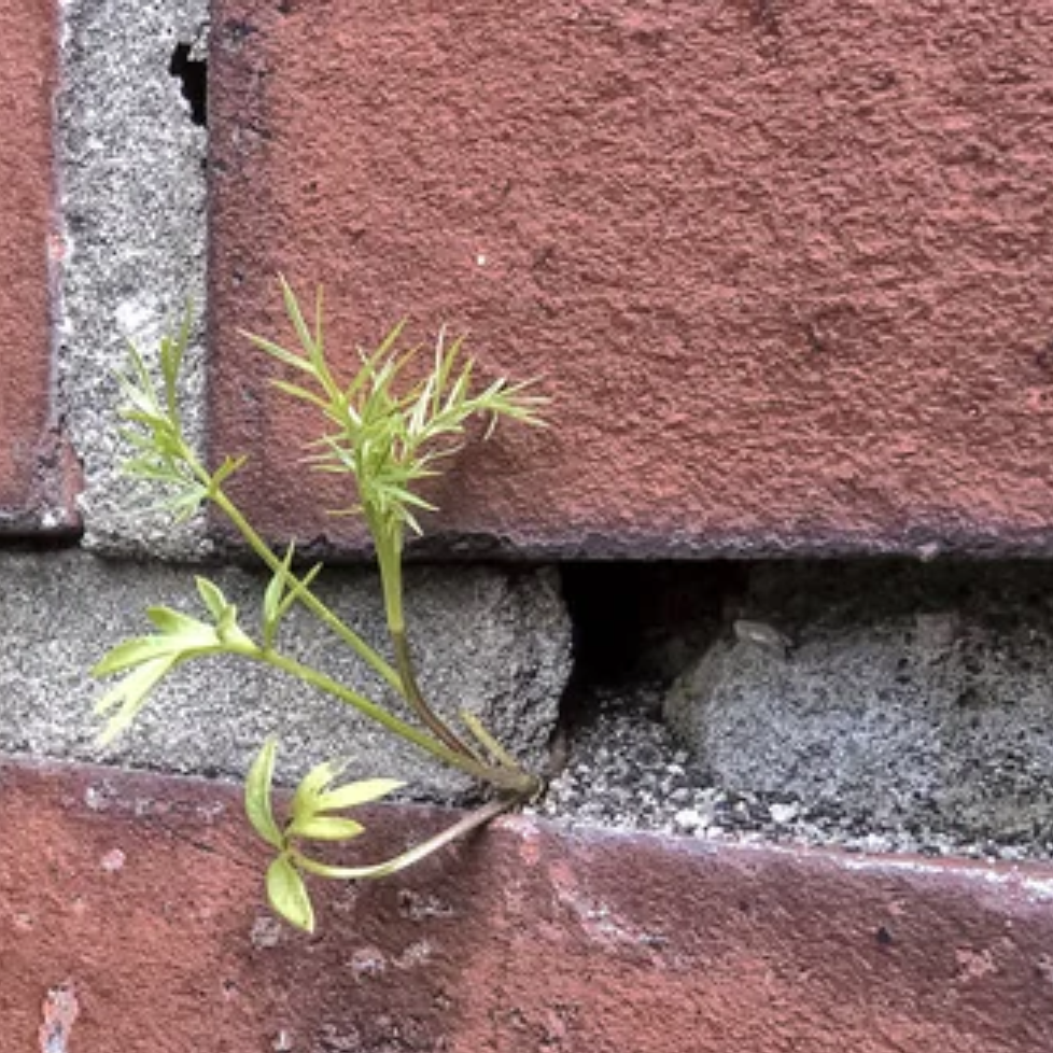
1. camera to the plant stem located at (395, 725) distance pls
12.1 cm
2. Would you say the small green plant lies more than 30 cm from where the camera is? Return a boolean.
false
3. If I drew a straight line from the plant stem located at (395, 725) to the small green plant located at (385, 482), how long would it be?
1.3 cm
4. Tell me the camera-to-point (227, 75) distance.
13.3 cm
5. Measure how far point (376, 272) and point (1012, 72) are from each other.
3.8 cm
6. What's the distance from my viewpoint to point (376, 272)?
12.8 cm
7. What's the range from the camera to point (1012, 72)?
11.2 cm
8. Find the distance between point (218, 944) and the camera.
13.4 cm
